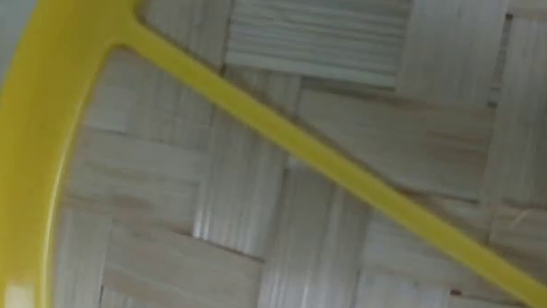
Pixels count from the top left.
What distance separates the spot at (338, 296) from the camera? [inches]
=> 5.5 in.
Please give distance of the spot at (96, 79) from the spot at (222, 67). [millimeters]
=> ~23 mm
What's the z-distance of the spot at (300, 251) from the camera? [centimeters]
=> Approximately 14.1 cm.
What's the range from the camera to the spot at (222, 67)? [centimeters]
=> I'd say 14.3 cm.
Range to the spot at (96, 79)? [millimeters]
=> Looks like 149 mm.
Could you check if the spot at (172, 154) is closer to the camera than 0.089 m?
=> no
